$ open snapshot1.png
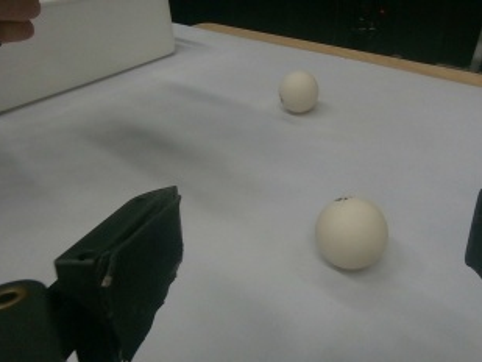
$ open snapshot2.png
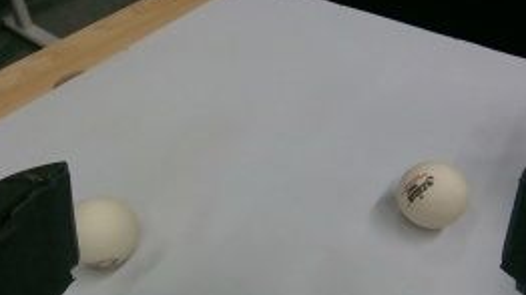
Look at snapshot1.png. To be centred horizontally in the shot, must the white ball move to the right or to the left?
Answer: left
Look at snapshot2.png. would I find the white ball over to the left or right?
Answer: right
